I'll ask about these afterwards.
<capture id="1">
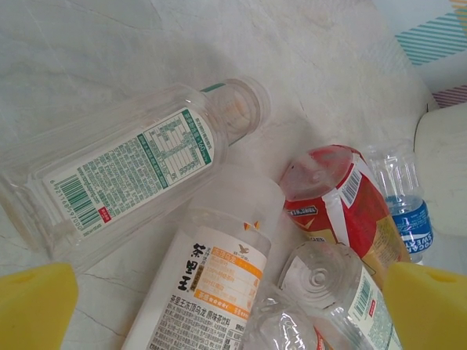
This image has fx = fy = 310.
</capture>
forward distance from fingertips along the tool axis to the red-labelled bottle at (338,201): 12.1cm
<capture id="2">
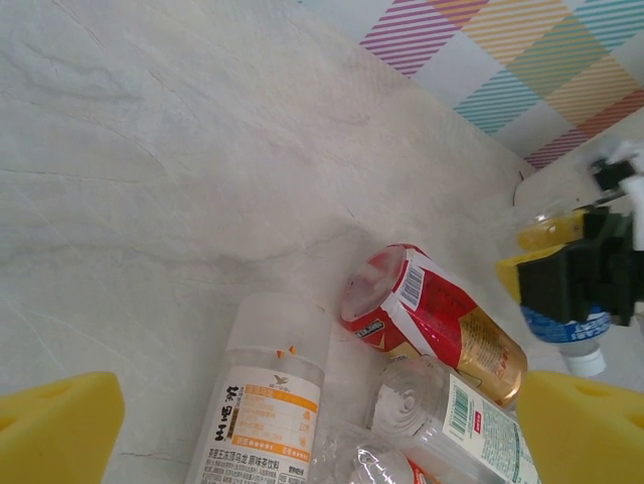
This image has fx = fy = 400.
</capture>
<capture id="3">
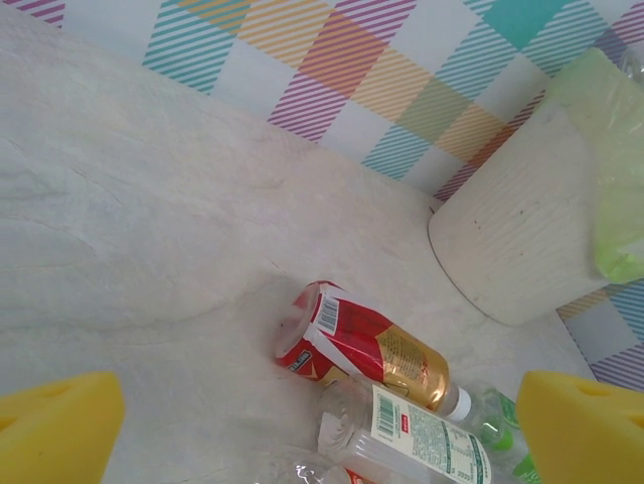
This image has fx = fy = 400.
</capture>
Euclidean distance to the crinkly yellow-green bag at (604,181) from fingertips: 45.0cm
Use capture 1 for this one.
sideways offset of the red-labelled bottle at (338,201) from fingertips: 8.0cm right
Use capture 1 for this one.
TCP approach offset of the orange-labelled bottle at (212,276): 4.7cm
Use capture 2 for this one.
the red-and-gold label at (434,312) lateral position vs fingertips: 7.8cm right
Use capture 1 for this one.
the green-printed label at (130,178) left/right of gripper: left
